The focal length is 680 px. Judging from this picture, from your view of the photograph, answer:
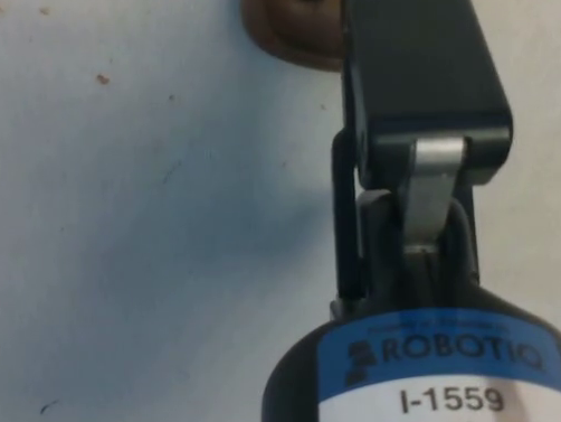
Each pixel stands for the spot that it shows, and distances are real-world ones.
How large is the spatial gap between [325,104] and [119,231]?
0.366 feet

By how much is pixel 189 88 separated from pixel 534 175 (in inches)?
6.12

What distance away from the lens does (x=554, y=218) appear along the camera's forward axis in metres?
0.317

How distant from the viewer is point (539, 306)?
1.156 feet

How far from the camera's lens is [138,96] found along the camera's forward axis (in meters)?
0.271

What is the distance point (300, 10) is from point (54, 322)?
8.03 inches

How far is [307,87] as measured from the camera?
0.272 meters

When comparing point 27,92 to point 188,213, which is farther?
point 188,213

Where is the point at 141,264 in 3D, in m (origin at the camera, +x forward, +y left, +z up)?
(0.324, 0.066, -0.026)

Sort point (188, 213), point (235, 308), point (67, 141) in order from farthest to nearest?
point (235, 308), point (188, 213), point (67, 141)

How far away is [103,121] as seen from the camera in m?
0.277

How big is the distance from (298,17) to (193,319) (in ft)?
0.562

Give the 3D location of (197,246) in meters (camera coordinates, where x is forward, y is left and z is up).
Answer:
(0.319, 0.039, -0.017)

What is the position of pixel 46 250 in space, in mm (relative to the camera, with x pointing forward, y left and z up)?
(316, 108, -18)

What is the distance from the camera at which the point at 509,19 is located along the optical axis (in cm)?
25.9

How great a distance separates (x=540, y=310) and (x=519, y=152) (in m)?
0.102

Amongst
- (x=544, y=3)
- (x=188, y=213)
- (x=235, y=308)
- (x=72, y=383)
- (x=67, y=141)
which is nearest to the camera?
(x=544, y=3)

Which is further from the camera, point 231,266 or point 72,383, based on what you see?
point 72,383

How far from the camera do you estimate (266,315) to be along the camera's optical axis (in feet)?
1.141

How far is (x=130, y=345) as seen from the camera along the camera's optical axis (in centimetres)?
35.7

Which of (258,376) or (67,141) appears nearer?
(67,141)

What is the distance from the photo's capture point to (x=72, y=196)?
0.299 m

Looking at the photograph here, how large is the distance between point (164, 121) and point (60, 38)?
5.0cm
